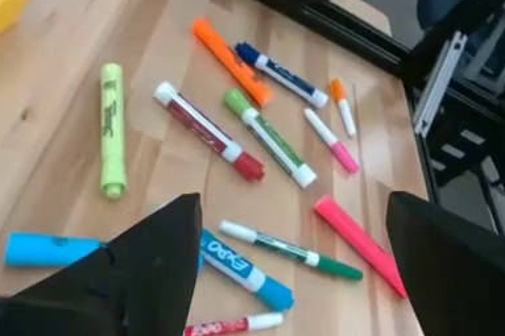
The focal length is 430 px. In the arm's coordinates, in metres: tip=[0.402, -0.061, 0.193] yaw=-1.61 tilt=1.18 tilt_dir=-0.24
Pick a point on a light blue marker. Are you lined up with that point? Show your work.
Light blue marker: pixel (223, 258)
Going straight down, the gripper lands: below the image
Error right in the image ≈ 0.049 m
Error up in the image ≈ 0.093 m
Image right, in the arm's axes = (cos(yaw), sin(yaw)) = (cos(-1.61), sin(-1.61)) = (-0.039, -0.999)
Image up, in the arm's axes = (-sin(yaw), cos(yaw)) = (0.999, -0.039)
Move = error right · image right + error up · image up = 0.049 · (-0.039, -0.999) + 0.093 · (0.999, -0.039) = (0.091, -0.053) m
Target = tip + move = (0.402, -0.061) + (0.091, -0.053) = (0.493, -0.114) m
Distance to move = √(0.091² + (-0.053)²) = 0.105 m
Lined up (within 0.02 m)? 0.105 ≥ 0.02, so no
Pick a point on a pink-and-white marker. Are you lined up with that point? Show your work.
Pink-and-white marker: pixel (338, 148)
Going straight down, the gripper lands: below the image
Error right in the image ≈ 0.173 m
Error up in the image ≈ 0.257 m
Image right, in the arm's axes = (cos(yaw), sin(yaw)) = (cos(-1.61), sin(-1.61)) = (-0.039, -0.999)
Image up, in the arm's axes = (-sin(yaw), cos(yaw)) = (0.999, -0.039)
Move = error right · image right + error up · image up = 0.173 · (-0.039, -0.999) + 0.257 · (0.999, -0.039) = (0.250, -0.183) m
Target = tip + move = (0.402, -0.061) + (0.250, -0.183) = (0.652, -0.244) m
Distance to move = √(0.250² + (-0.183)²) = 0.310 m
Lined up (within 0.02 m)? 0.310 ≥ 0.02, so no
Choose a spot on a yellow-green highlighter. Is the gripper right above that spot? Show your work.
Yellow-green highlighter: pixel (115, 181)
Going straight down, the gripper lands: below the image
Error right in the image ≈ -0.039 m
Error up in the image ≈ 0.127 m
Image right, in the arm's axes = (cos(yaw), sin(yaw)) = (cos(-1.61), sin(-1.61)) = (-0.039, -0.999)
Image up, in the arm's axes = (-sin(yaw), cos(yaw)) = (0.999, -0.039)
Move = error right · image right + error up · image up = -0.039 · (-0.039, -0.999) + 0.127 · (0.999, -0.039) = (0.128, 0.034) m
Target = tip + move = (0.402, -0.061) + (0.128, 0.034) = (0.530, -0.027) m
Distance to move = √(0.128² + 0.034²) = 0.132 m
Lined up (within 0.02 m)? 0.132 ≥ 0.02, so no
